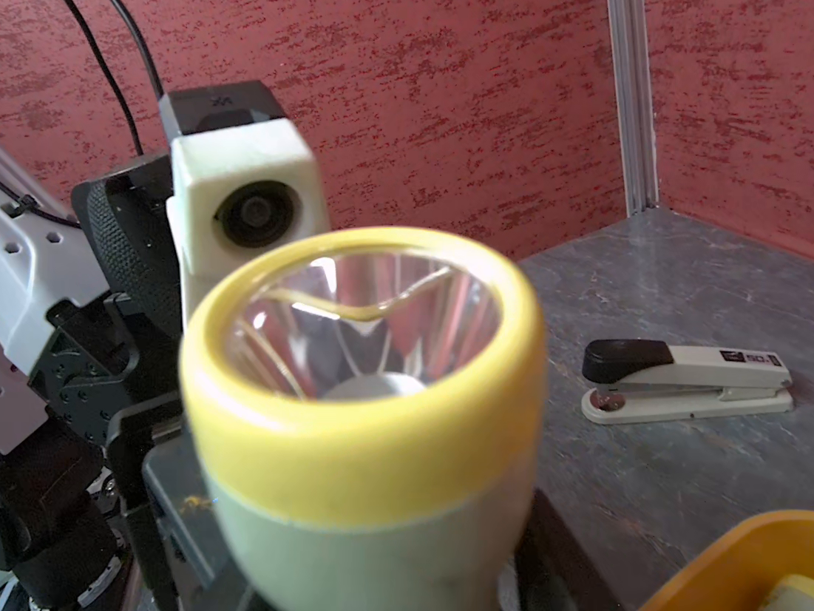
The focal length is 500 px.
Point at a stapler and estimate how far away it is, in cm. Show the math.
Pixel: (661, 381)
Opposite edges: (685, 346), (687, 418)
Apparent size = √((687 - 685)² + (418 - 346)²) = 72 px
Real size ≈ 5.5 cm
Depth = focal length × real size / apparent size = 500 × 5.5 / 72 = 38.2 cm
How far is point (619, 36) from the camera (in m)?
0.72
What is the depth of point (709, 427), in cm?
38.8
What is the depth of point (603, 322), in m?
0.54
